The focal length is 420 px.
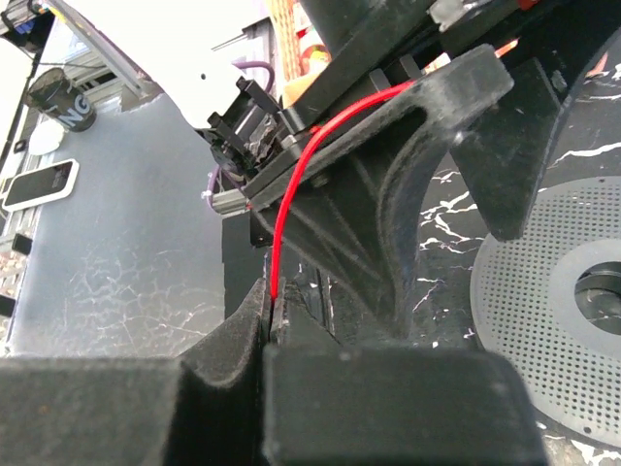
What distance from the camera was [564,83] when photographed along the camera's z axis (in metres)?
0.15

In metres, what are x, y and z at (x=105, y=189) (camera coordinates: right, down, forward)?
(-0.338, -0.071, 0.680)

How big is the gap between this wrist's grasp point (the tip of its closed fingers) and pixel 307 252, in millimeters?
22

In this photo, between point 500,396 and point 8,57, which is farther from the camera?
point 8,57

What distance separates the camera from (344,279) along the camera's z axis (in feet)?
0.55

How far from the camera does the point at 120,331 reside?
540 millimetres

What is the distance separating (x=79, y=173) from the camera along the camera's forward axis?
0.73 m

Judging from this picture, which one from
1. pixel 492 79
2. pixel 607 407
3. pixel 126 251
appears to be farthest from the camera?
pixel 126 251

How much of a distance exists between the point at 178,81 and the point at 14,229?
0.54 metres

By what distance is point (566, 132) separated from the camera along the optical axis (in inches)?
17.28

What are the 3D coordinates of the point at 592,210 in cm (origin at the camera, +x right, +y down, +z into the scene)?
(22.0, -1.8, 33.3)

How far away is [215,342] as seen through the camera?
3.38 inches

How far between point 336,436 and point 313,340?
0.06 m

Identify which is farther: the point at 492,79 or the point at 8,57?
the point at 8,57

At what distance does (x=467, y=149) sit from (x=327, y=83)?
96 millimetres

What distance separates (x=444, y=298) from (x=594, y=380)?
0.14 metres

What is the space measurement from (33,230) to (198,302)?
0.40 metres

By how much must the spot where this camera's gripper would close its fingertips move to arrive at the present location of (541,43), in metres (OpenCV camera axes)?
(0.097, -0.089, 0.007)

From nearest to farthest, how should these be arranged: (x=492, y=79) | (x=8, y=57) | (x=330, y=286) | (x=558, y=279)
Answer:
(x=492, y=79), (x=558, y=279), (x=330, y=286), (x=8, y=57)

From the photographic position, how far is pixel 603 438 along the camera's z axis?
27.0 centimetres

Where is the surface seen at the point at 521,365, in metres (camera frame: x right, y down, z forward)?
(0.151, 0.095, 0.304)

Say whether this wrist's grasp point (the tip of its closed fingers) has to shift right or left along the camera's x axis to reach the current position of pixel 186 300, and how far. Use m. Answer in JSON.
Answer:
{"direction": "left", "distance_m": 0.143}

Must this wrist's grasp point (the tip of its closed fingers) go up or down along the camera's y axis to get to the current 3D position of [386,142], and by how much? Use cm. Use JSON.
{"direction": "up", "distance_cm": 4.4}

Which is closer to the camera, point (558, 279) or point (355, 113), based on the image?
point (355, 113)

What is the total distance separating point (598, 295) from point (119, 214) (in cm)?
61.4

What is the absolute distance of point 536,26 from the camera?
0.508ft

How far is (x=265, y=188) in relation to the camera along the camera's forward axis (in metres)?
0.15
